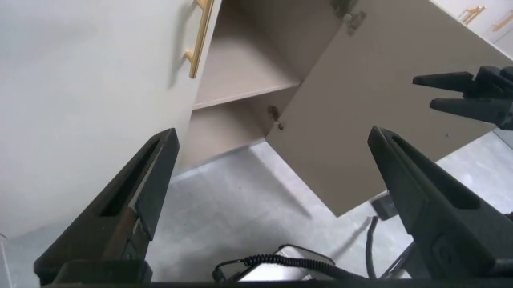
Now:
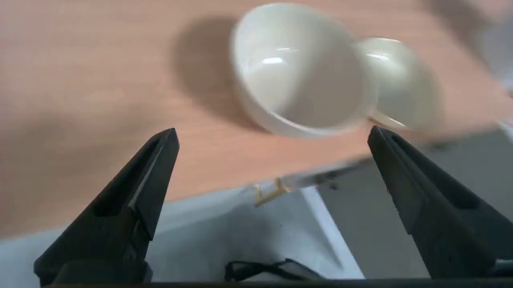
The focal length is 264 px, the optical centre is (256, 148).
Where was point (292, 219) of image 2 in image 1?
[250, 181]
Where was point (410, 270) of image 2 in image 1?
[367, 174]
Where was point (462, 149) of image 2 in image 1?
[370, 24]
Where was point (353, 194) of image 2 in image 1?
[299, 127]
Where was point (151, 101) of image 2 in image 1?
out of view
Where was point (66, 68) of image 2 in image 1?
out of view
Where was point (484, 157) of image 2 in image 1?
[388, 20]
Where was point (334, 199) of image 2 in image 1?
[284, 144]
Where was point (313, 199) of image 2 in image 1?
[266, 161]
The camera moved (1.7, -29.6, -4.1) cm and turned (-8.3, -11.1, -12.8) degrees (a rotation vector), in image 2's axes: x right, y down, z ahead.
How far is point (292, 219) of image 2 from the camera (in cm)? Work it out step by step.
Same point in image 1: (250, 181)
Lens distortion: small
Corrected for the turn = (250, 181) rotated by (8.3, 11.1, 12.8) degrees = (298, 147)
Shift in y = 147 - 219 = -72 px
Pixels from centre = 147 - 148 = -1 px
Depth = (focal length * move down - pixels from centre * move ahead) / shift = (264 * (-29.6) - (-1) * (-4.1)) / (-72) = (-7814.4 - 4.1) / (-72) = -7818.5 / (-72) = 108.6 cm
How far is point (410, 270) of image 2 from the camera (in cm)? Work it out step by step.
Same point in image 1: (367, 174)
Lens distortion: small
Corrected for the turn = (367, 174) rotated by (8.3, 11.1, 12.8) degrees = (426, 169)
Shift in y = 169 - 270 = -101 px
Pixels from centre = 169 - 148 = 21 px
Depth = (focal length * move down - pixels from centre * move ahead) / shift = (264 * (-29.6) - 21 * (-4.1)) / (-101) = (-7814.4 - (-86.1)) / (-101) = -7728.3 / (-101) = 76.5 cm
